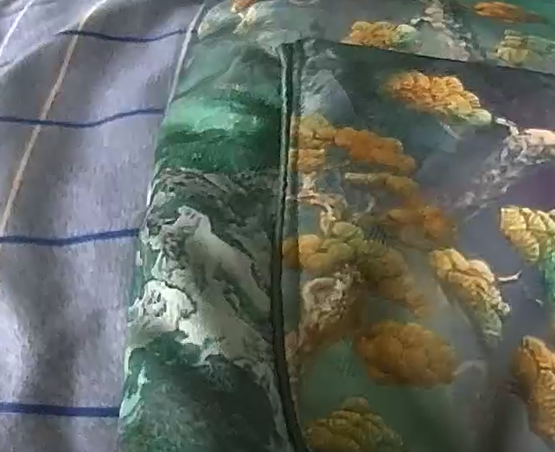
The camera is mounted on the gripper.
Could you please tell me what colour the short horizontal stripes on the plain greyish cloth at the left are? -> The horizontal stripes are blue.
What's the depth to the spot at <309, 164>? -> 13.2 cm
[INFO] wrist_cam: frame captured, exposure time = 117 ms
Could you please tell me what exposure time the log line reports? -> The log line reports an exposure time of 117 ms.
From where the camera sits, does the spot at <431, 54> lie nearer than the spot at <283, 351>? Reply YES or NO. -> NO
Please verify whether the lens is less than 7.5 cm from the spot seen at <500, 300>. Reply YES or NO. -> NO
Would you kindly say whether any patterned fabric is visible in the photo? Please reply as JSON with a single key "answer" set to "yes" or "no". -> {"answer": "yes"}
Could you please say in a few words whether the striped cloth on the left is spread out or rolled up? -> Spread out
